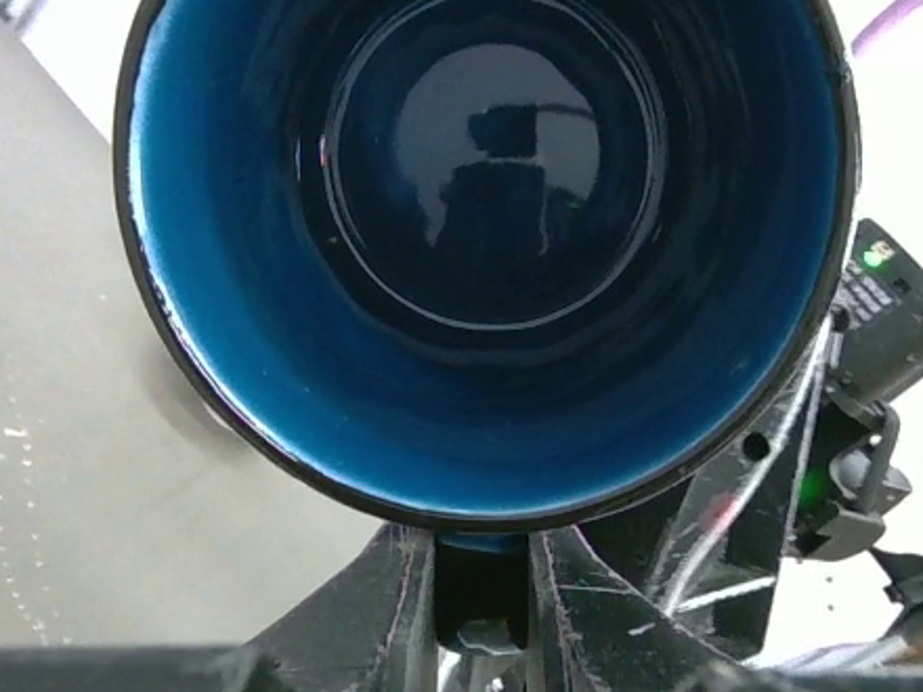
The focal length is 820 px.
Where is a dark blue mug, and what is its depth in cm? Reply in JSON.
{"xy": [489, 177], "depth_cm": 15.0}
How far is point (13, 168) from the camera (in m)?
0.630
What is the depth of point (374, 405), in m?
0.134
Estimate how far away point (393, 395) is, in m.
0.139
